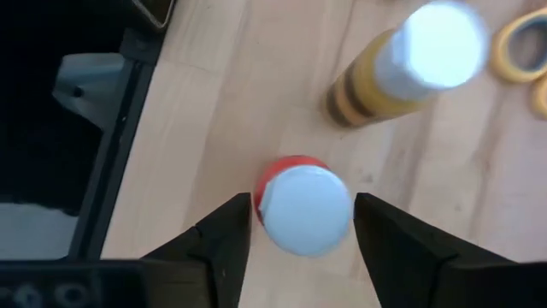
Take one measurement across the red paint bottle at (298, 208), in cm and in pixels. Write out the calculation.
True size ≈ 2.5 cm
Endpoints: (270, 238), (334, 173)
Size in the image = sqrt((334 - 270)^2 + (238 - 173)^2) = 91 px
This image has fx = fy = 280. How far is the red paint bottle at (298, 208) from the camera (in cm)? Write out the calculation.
Depth = focal length * true size / size in the image = 280 * 2.5 / 91 = 7.7 cm
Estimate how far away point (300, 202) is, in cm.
7.7
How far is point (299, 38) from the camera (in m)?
0.167
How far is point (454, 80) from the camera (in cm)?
7.3
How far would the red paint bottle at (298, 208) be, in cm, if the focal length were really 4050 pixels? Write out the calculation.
Depth = focal length * true size / size in the image = 4050 * 2.5 / 91 = 111.3 cm
